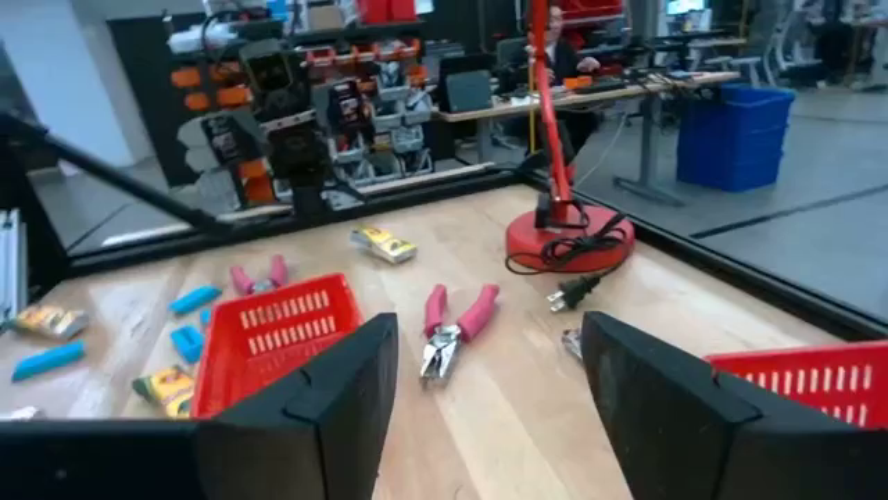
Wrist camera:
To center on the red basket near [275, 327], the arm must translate left.
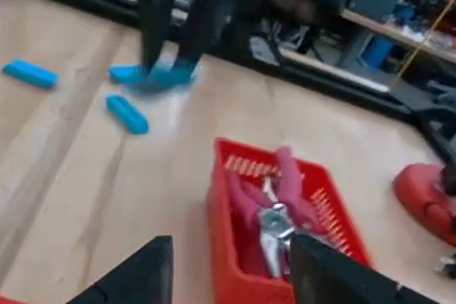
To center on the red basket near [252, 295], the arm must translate right.
